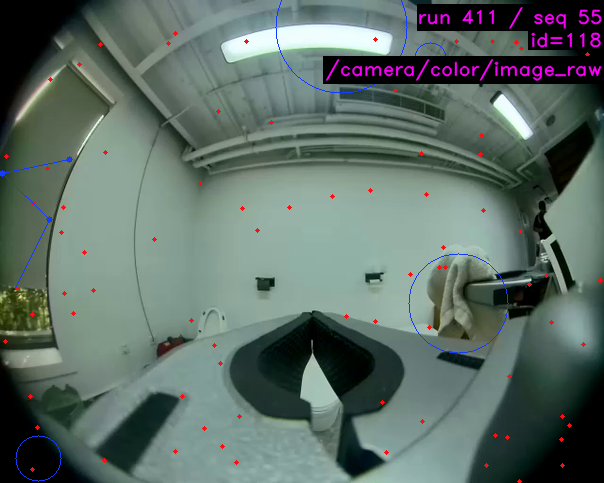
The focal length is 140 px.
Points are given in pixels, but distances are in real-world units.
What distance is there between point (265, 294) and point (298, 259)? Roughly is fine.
Around 0.5 m
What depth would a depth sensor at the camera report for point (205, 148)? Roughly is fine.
Around 1.3 m
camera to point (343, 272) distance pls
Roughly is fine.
Around 1.4 m
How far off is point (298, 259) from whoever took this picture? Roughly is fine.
Around 1.5 m
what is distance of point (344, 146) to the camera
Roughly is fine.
Around 1.5 m
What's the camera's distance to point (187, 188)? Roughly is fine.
Around 1.5 m
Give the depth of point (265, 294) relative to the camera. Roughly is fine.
Around 1.4 m
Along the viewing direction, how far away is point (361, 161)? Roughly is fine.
Around 1.6 m
